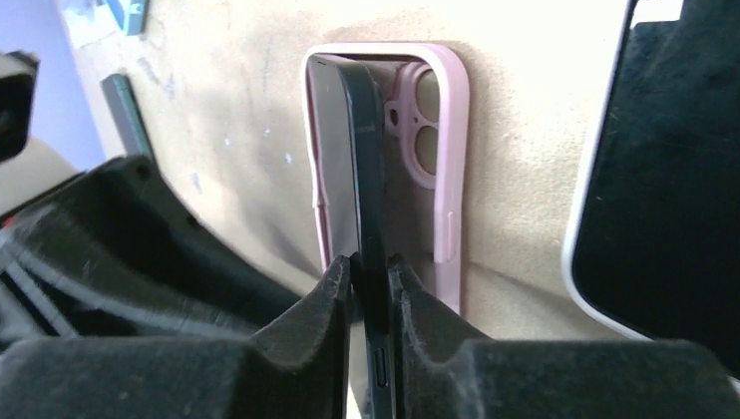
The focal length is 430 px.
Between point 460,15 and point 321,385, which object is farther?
point 460,15

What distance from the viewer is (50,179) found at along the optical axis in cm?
18.7

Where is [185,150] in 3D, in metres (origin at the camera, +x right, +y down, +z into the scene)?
(-0.142, -0.045, 0.334)

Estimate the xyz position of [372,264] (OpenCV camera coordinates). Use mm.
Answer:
(1, 17, 131)

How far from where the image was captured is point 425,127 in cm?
13.9

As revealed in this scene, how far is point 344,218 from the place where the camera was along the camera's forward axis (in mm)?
145

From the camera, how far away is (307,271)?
0.809ft

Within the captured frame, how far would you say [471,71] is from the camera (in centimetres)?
12.7

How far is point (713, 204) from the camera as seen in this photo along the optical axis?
82 mm

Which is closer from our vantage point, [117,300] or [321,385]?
[321,385]

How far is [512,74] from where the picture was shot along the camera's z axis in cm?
11.7

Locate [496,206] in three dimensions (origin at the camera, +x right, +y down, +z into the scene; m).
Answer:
(0.039, -0.001, 0.135)

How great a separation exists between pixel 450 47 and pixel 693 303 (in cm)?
9.1

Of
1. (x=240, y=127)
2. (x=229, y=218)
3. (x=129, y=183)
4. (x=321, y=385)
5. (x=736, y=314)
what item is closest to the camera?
(x=321, y=385)

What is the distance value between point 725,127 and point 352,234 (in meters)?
0.10

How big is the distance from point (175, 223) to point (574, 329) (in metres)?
0.17

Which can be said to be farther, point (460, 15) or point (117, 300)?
point (117, 300)

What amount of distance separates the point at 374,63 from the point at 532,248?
7.8 cm

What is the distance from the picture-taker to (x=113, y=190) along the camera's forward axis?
191mm

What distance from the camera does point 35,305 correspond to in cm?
16.3

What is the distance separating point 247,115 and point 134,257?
0.09 meters

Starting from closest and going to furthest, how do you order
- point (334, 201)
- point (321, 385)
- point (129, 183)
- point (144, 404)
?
point (144, 404) < point (321, 385) < point (334, 201) < point (129, 183)
